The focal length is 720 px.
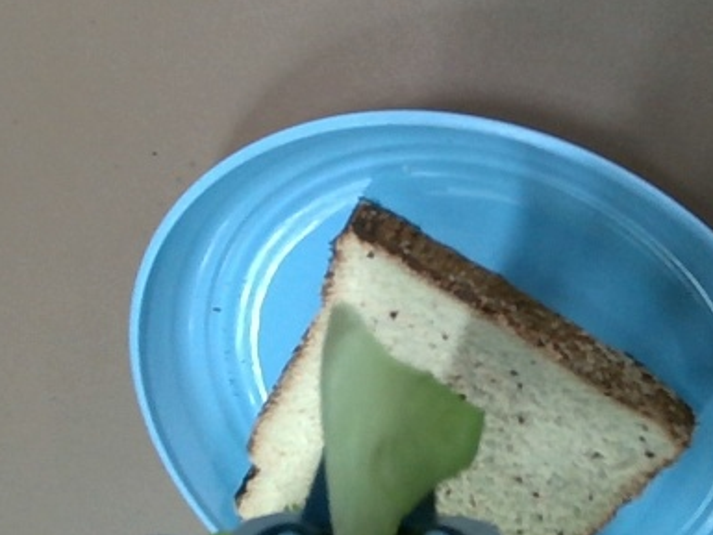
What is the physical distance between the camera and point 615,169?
0.512ft

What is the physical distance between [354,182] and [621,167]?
70 mm

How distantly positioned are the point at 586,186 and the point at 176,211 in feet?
0.35

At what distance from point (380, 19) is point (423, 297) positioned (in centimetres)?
7.1

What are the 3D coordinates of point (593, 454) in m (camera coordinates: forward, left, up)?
(0.178, -0.060, -0.047)

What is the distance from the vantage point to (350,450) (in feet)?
0.47

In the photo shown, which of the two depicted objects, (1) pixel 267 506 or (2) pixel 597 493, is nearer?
(2) pixel 597 493

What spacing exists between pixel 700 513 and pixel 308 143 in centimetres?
14.9

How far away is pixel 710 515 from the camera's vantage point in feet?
0.63

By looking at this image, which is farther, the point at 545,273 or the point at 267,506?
the point at 267,506

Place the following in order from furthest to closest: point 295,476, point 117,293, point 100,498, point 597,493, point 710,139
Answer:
point 100,498 > point 117,293 > point 295,476 > point 597,493 > point 710,139

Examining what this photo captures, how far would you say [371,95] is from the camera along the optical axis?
0.625 ft

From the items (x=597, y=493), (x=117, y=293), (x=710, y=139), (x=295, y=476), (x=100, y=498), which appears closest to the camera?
(x=710, y=139)

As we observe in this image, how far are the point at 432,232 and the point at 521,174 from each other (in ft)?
0.10

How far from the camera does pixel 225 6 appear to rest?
0.20 meters

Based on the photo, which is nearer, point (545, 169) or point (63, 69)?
point (545, 169)

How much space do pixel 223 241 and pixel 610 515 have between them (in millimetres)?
130

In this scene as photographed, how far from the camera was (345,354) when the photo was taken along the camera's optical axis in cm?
15.5

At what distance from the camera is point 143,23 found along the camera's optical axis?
20.9cm

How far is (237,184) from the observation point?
0.638 ft

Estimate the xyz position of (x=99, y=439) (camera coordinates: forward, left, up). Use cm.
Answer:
(31.1, 10.5, -7.1)

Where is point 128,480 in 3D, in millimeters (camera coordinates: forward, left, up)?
(316, 95, -89)

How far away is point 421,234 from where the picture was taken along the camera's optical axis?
0.580 ft
